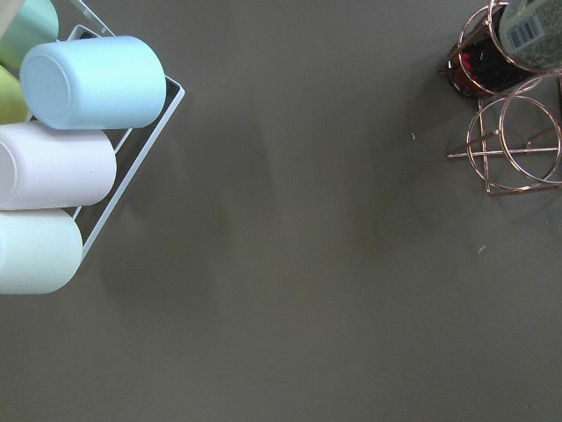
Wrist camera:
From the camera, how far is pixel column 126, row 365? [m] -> About 0.425 m.
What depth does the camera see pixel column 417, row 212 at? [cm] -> About 42.7 cm.
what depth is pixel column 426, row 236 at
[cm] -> About 42.7 cm.
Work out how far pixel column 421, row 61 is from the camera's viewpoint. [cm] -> About 43.1 cm.
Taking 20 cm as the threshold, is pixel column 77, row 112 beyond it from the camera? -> Yes.
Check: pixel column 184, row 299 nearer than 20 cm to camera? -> No.
